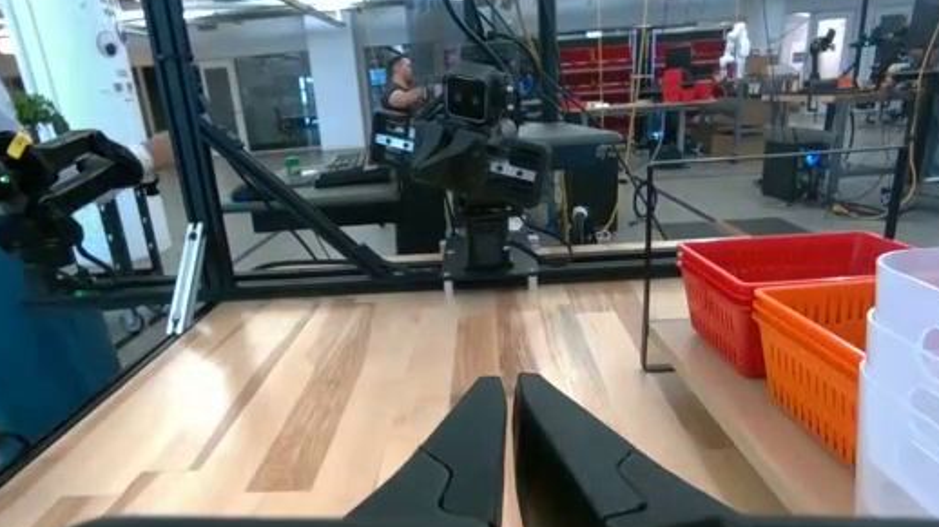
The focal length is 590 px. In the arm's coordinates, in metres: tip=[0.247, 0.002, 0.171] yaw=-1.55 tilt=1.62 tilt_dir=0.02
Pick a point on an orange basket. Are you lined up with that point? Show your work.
Orange basket: pixel (836, 306)
Spot straight below the gripper: below the picture
Error right in the picture ≈ 0.225 m
Error up in the picture ≈ 0.249 m
Picture right, in the arm's axes = (cos(yaw), sin(yaw)) = (cos(-1.55), sin(-1.55)) = (0.021, -1.000)
Picture up, in the arm's axes = (-sin(yaw), cos(yaw)) = (1.000, 0.021)
Move = error right * picture right + error up * picture up = 0.225 * (0.021, -1.000) + 0.249 * (1.000, 0.021) = (0.254, -0.220) m
Target = tip + move = (0.247, 0.002) + (0.254, -0.220) = (0.501, -0.218) m
Length of the move = sqrt(0.254^2 + (-0.220)^2) = 0.336 m
Lined up (within 0.02 m)? 0.336 >= 0.02, so no
